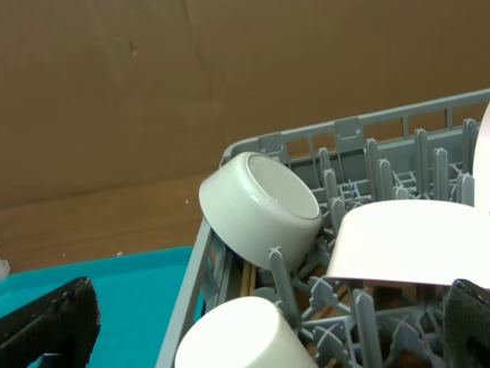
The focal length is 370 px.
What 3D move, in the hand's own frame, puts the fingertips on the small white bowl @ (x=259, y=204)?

left by 0.4 inches, then down by 3.0 inches, then forward by 7.0 inches

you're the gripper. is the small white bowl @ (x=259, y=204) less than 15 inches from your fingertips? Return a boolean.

true

